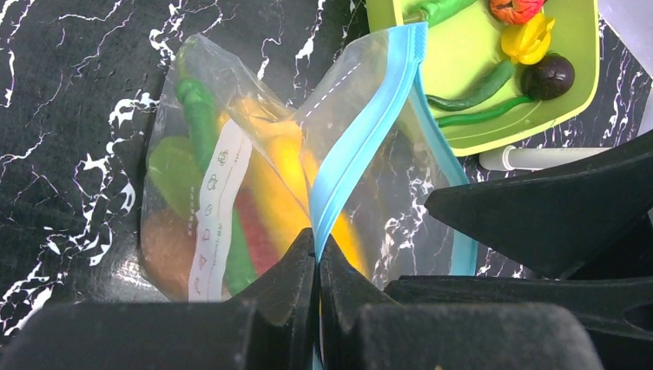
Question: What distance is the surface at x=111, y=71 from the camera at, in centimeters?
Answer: About 32.1 cm from the camera.

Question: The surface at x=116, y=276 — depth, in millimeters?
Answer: I'd estimate 330 mm.

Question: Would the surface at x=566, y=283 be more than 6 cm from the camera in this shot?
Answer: Yes

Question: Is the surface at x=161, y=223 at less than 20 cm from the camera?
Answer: No

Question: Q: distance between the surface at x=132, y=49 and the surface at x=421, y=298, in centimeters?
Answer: I get 32.4 cm.

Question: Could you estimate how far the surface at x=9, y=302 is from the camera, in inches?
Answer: I'd estimate 11.6 in.

